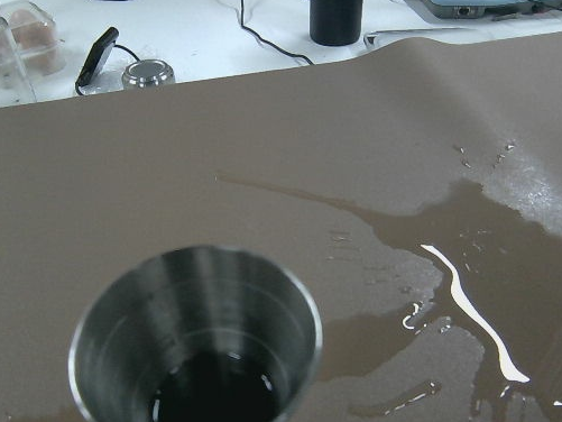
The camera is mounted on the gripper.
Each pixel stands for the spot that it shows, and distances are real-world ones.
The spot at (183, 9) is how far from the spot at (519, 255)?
732 millimeters.

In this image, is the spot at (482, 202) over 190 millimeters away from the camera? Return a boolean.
True

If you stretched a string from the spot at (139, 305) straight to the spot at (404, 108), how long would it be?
313 millimeters.

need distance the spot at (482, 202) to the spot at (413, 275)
74 millimeters.

